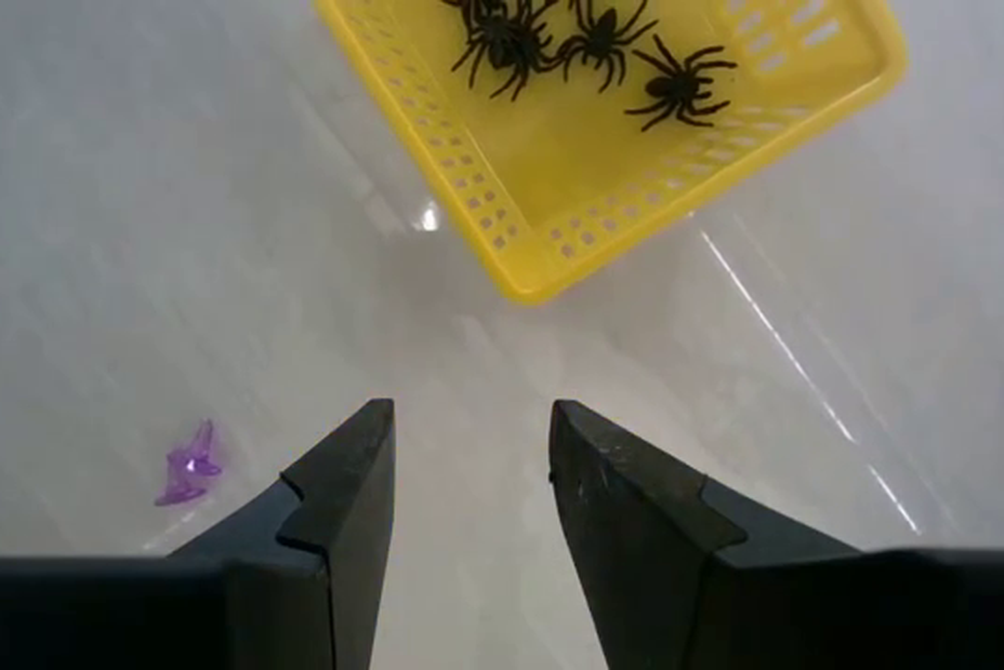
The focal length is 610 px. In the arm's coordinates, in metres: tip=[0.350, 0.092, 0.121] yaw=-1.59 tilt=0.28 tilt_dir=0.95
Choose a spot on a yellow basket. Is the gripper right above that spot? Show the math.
Yellow basket: at (564, 185)
Going straight down, the gripper lands at: (534, 316)
Offset right in the image ~ 0.008 m
Offset up in the image ~ 0.047 m
Image right, in the arm's axes = (cos(yaw), sin(yaw)) = (cos(-1.59), sin(-1.59)) = (-0.019, -1.000)
Image up, in the arm's axes = (-sin(yaw), cos(yaw)) = (1.000, -0.019)
Move = offset right * image right + offset up * image up = 0.008 * (-0.019, -1.000) + 0.047 * (1.000, -0.019) = (0.047, -0.009) m
Goal = tip + move = (0.350, 0.092) + (0.047, -0.009) = (0.397, 0.083) m
Distance to move = sqrt(0.047**2 + (-0.009)**2) = 0.048 m
Lined up (within 0.02 m)? 0.048 >= 0.02, so no
